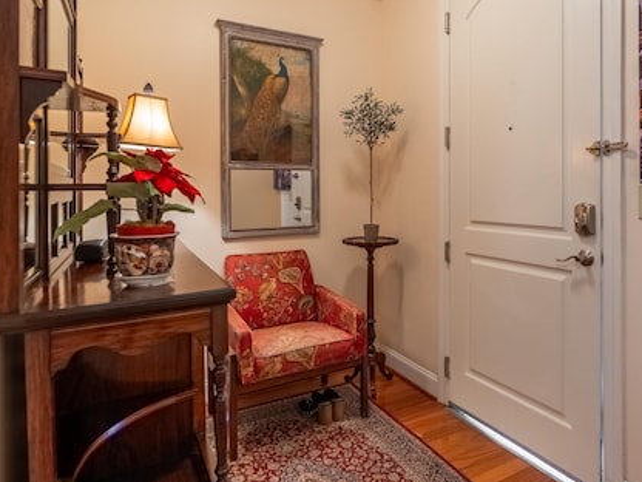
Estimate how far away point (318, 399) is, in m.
2.39
